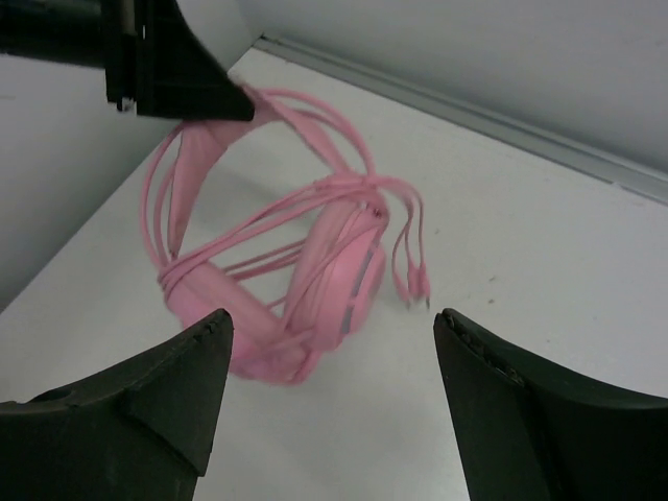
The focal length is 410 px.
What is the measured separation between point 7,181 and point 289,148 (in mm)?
389

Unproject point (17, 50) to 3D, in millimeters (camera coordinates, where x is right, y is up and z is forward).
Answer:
(-186, 117, 236)

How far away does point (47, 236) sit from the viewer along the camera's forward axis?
0.64 m

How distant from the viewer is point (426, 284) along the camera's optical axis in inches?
18.72

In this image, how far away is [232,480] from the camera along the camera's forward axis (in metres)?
0.43

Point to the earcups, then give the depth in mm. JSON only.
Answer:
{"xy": [339, 273], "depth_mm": 229}

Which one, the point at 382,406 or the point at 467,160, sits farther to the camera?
the point at 467,160

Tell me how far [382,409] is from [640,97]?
458 mm

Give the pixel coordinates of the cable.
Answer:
(313, 193)

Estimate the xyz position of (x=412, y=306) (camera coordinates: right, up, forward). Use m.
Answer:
(0.085, -0.061, 0.476)

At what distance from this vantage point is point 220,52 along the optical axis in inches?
29.68

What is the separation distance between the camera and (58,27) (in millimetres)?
234

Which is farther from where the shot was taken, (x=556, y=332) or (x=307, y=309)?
(x=556, y=332)

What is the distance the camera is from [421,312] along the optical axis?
0.47 meters

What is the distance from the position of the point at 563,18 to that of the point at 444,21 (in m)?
0.15

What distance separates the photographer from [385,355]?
45.9 centimetres

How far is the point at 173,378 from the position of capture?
94 millimetres

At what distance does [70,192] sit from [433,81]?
0.59 m

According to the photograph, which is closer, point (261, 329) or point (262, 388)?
point (261, 329)
